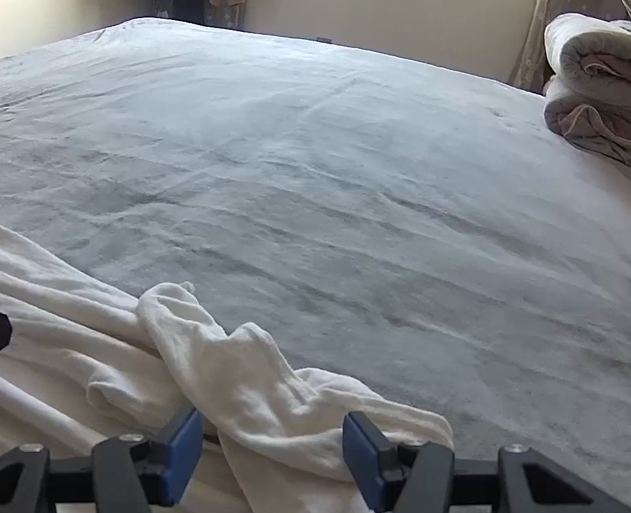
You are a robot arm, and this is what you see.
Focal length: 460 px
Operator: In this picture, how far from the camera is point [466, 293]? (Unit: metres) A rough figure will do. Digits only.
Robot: 0.33
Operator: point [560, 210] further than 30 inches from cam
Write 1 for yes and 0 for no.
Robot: 0
